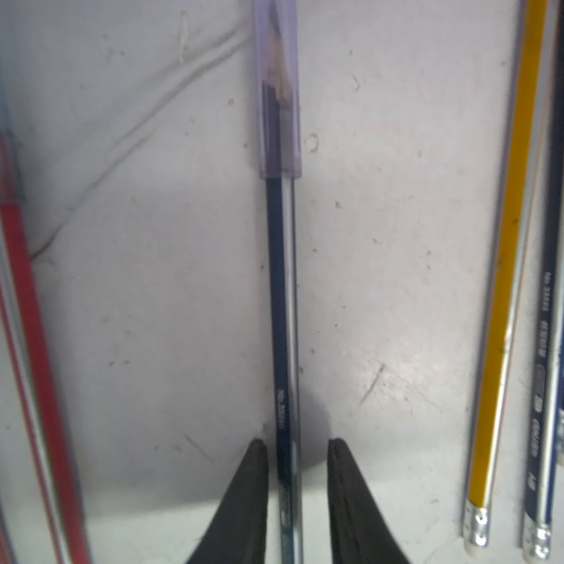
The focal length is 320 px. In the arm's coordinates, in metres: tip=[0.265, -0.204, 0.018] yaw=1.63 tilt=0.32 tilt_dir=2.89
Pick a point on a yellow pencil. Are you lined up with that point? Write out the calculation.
Yellow pencil: pixel (539, 24)
Going straight down, the gripper lands at: (302, 457)
Offset right in the picture ≈ 0.062 m
Offset up in the picture ≈ 0.113 m
Picture right, in the arm's axes = (cos(yaw), sin(yaw)) = (cos(1.63), sin(1.63)) = (-0.059, 0.998)
Picture up, in the arm's axes = (-sin(yaw), cos(yaw)) = (-0.998, -0.059)
Move = offset right × picture right + offset up × picture up = 0.062 × (-0.059, 0.998) + 0.113 × (-0.998, -0.059) = (-0.116, 0.055) m
New position = tip + move = (0.265, -0.204) + (-0.116, 0.055) = (0.149, -0.149) m
Length of the move = √((-0.116)² + 0.055²) = 0.128 m
Lined up (within 0.02 m)? 0.128 ≥ 0.02, so no
